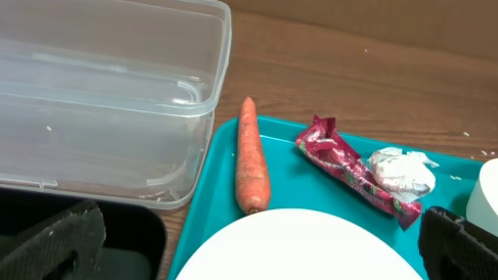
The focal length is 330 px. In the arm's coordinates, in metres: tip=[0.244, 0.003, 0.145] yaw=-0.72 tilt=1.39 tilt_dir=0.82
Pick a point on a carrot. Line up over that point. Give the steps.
Carrot: at (252, 157)
Going straight down, the gripper lands: below the image
Offset right in the image ≈ 0.016 m
Offset up in the image ≈ 0.144 m
Image right, in the arm's axes = (cos(yaw), sin(yaw)) = (cos(-0.72), sin(-0.72)) = (0.752, -0.659)
Image up, in the arm's axes = (-sin(yaw), cos(yaw)) = (0.659, 0.752)
Move = offset right × image right + offset up × image up = 0.016 × (0.752, -0.659) + 0.144 × (0.659, 0.752) = (0.107, 0.098) m
Goal = tip + move = (0.244, 0.003) + (0.107, 0.098) = (0.351, 0.101) m
Length of the move = √(0.107² + 0.098²) = 0.145 m
Lined up already (within 0.02 m)? 0.145 ≥ 0.02, so no
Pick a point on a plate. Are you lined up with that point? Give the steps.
Plate: at (292, 249)
Going straight down, the gripper lands: below the image
Offset right in the image ≈ 0.051 m
Offset up in the image ≈ 0.072 m
Image right, in the arm's axes = (cos(yaw), sin(yaw)) = (cos(-0.72), sin(-0.72)) = (0.752, -0.659)
Image up, in the arm's axes = (-sin(yaw), cos(yaw)) = (0.659, 0.752)
Move = offset right × image right + offset up × image up = 0.051 × (0.752, -0.659) + 0.072 × (0.659, 0.752) = (0.086, 0.021) m
Goal = tip + move = (0.244, 0.003) + (0.086, 0.021) = (0.330, 0.024) m
Length of the move = √(0.086² + 0.021²) = 0.089 m
Lined up (within 0.02 m)? 0.089 ≥ 0.02, so no
